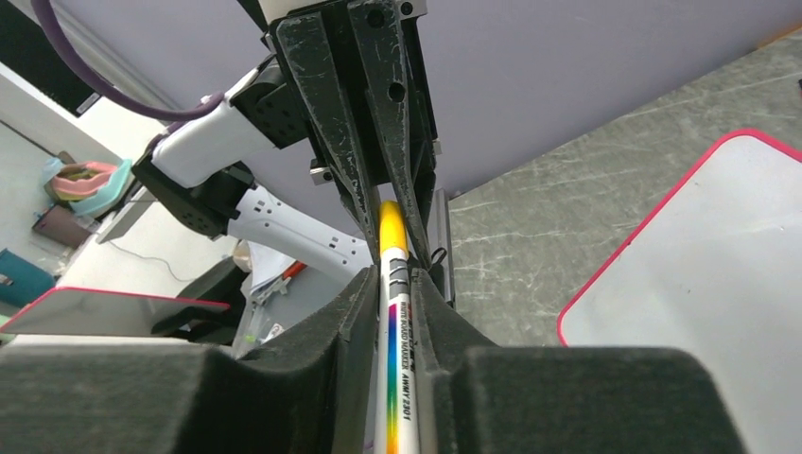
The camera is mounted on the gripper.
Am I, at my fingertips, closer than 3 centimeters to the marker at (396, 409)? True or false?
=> False.
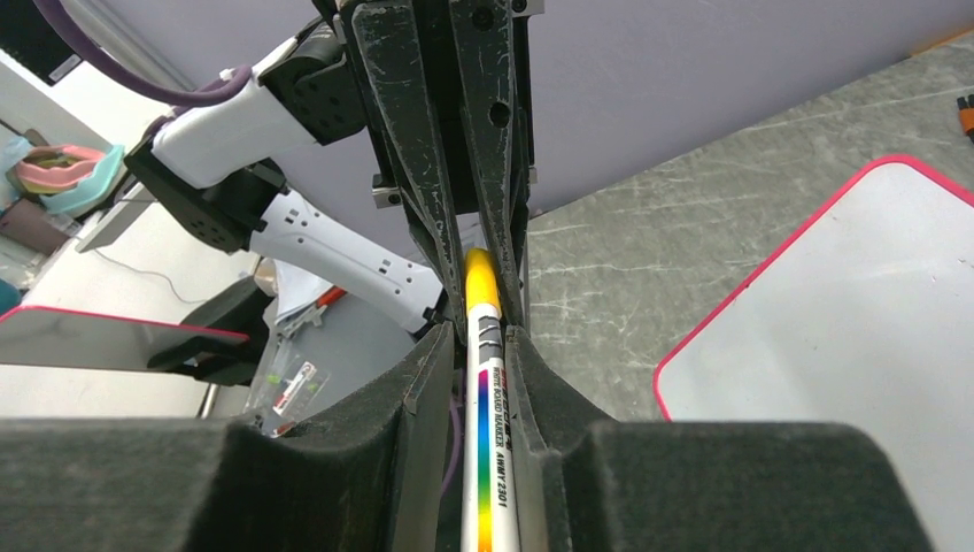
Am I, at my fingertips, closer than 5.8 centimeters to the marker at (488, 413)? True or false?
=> True.
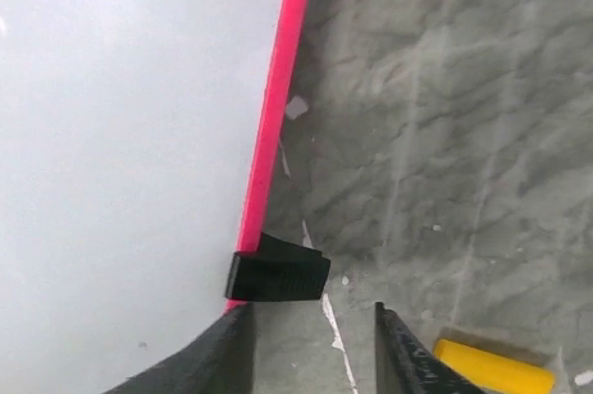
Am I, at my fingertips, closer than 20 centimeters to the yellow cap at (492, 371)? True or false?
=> True.
